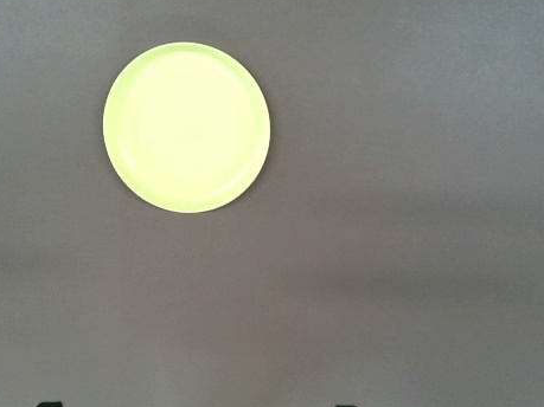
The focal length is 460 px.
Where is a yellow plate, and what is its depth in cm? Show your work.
Position in the image: (187, 121)
Opposite edges: (186, 43), (186, 212)
Apparent size = 212 − 43 = 169 px
Actual size ≈ 18.5 cm
Depth = focal length × actual size ÷ apparent size = 460 × 18.5 ÷ 169 = 50.4 cm
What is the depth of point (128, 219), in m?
0.560
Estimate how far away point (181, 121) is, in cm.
51.7
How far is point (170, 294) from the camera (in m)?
0.595
